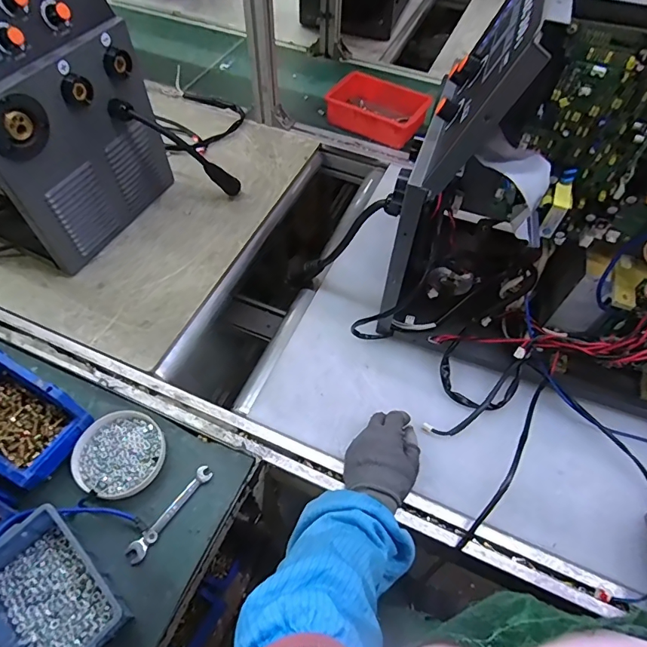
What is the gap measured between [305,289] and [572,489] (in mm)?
478

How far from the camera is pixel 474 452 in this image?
574 millimetres

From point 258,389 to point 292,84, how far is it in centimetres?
76.4

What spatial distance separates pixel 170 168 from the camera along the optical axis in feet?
2.73

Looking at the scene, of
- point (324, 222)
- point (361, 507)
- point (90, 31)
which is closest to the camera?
point (361, 507)

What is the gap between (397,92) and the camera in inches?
36.88

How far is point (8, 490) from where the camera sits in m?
0.50

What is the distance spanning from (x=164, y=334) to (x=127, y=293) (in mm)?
107

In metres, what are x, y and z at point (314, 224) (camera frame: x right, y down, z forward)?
(-0.033, -0.349, 1.553)

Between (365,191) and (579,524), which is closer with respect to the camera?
(579,524)

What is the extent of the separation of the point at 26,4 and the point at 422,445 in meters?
0.72

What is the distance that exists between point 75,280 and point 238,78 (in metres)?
0.62

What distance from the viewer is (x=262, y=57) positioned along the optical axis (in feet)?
2.75

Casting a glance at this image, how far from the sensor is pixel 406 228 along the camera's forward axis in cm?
49.4

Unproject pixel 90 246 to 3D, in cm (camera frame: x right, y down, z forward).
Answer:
(-38.5, -12.8, 73.0)

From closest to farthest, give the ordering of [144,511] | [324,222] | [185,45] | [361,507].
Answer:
1. [361,507]
2. [144,511]
3. [185,45]
4. [324,222]

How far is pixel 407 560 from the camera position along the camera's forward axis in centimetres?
45.5

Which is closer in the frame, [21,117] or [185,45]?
[21,117]

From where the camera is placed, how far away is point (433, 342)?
0.65 meters

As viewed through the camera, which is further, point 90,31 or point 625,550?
point 90,31

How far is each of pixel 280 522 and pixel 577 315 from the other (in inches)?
26.24

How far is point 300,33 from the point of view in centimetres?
116.5

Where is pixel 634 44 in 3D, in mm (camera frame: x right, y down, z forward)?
(259, -232, 367)
